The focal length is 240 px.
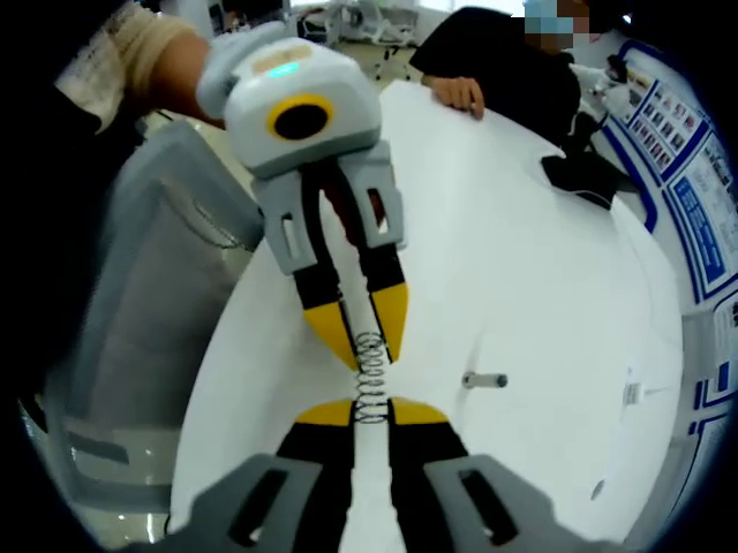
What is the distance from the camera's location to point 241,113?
6.7 cm

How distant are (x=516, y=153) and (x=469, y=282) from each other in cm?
30.6

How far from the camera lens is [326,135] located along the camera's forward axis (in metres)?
0.098

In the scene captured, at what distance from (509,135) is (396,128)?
9.75 inches

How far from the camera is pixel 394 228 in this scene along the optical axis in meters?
0.129

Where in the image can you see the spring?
(370, 379)

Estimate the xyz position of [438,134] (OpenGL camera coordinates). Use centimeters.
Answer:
(10.8, 24.8, -33.4)

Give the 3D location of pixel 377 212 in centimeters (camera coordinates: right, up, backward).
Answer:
(0.3, 4.2, -13.6)

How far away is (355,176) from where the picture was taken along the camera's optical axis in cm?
12.6

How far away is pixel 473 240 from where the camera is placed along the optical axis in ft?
0.858

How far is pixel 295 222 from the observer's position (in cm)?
12.9

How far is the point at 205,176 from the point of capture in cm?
17.0

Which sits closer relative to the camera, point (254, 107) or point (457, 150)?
point (254, 107)

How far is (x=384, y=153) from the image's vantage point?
0.126 metres

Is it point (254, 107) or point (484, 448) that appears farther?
point (484, 448)

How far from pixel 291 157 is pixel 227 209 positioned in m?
0.142

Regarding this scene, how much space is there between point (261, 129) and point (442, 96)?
1.493 ft

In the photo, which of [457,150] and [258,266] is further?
[457,150]
